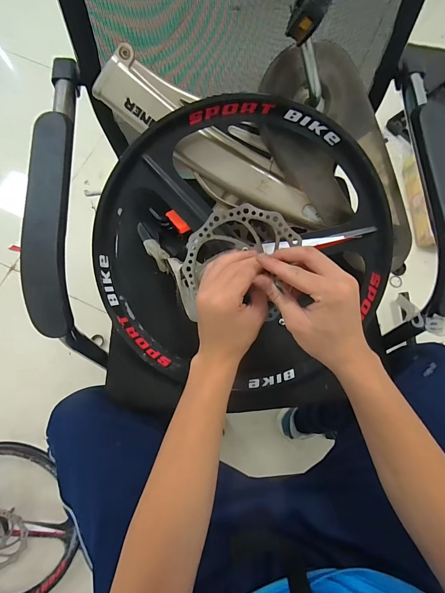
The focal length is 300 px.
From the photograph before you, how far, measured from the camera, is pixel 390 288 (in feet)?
3.380

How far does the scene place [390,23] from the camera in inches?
15.39

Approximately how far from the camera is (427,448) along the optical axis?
0.286m

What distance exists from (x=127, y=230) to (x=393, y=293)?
88.8cm

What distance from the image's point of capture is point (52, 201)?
1.143ft

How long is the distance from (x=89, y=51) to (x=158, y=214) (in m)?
0.242

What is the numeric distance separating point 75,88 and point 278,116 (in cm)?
28.9

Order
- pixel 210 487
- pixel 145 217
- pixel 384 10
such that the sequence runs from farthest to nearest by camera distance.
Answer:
pixel 145 217 > pixel 384 10 > pixel 210 487

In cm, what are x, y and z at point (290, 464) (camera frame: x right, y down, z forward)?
(20.0, 49.1, 88.0)

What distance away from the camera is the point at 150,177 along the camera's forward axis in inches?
15.83

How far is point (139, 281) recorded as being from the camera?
0.570m

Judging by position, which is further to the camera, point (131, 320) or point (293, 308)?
point (131, 320)

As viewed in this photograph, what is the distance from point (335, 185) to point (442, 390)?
34.5 cm

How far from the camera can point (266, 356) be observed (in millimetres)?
487

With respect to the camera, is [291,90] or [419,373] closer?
[291,90]

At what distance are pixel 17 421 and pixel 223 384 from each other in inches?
34.50

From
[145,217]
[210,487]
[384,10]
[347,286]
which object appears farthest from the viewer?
[145,217]

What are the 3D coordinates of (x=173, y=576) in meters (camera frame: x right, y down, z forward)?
(-0.041, 0.237, 0.255)

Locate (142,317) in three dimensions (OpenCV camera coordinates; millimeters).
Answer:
(-151, 40, 572)

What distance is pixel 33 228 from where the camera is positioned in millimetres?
337

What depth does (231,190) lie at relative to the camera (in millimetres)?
463

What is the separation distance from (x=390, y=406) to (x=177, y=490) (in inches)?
8.53

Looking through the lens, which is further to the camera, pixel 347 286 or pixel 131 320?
pixel 131 320
